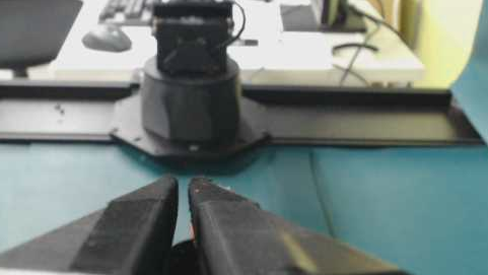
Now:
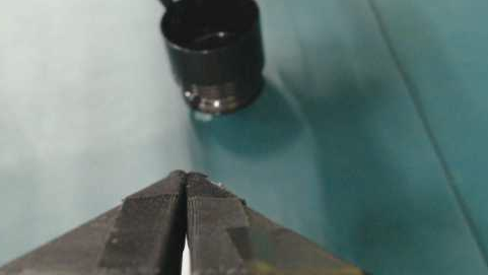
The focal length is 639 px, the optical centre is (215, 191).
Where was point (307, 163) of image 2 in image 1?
out of view
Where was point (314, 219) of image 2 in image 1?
out of view
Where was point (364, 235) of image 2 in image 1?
out of view
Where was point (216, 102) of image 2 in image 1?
out of view
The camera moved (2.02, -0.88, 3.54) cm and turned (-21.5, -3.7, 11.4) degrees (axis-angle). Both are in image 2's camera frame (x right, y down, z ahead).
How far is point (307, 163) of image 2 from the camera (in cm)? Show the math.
Match in image 1: out of view, so can't triangulate
Depth ≈ 43.9 cm
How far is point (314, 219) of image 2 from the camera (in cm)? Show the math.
Match in image 1: out of view, so can't triangulate
Depth ≈ 41.0 cm
